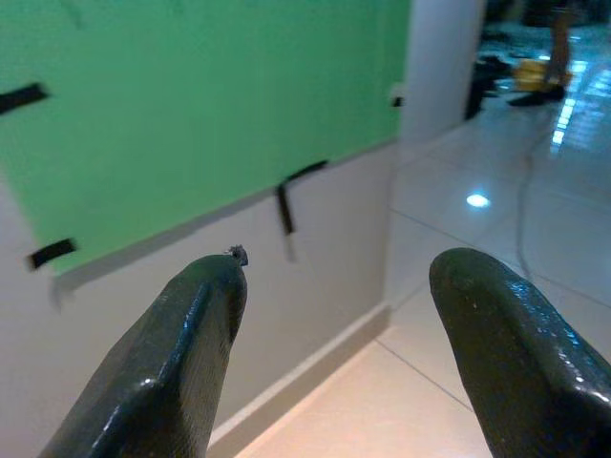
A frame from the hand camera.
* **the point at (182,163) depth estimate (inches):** 18
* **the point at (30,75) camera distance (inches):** 13
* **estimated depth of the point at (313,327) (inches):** 32
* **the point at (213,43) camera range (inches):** 17
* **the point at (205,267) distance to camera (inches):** 3
